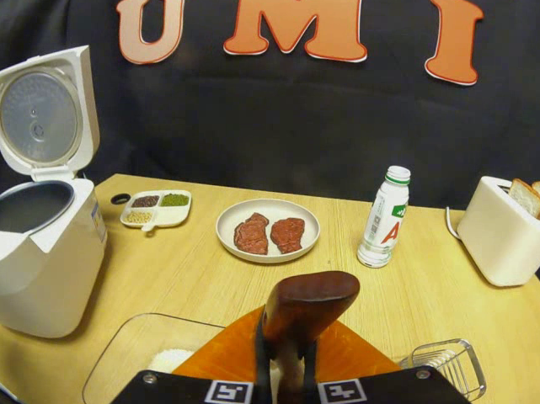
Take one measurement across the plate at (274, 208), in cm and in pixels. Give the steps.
Actual span ≈ 19.9 cm
Edges: (216, 231), (319, 231)
Span in pixels = 319 − 216 = 103 px
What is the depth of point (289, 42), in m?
0.559
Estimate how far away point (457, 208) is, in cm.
69.4
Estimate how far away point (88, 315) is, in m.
0.277
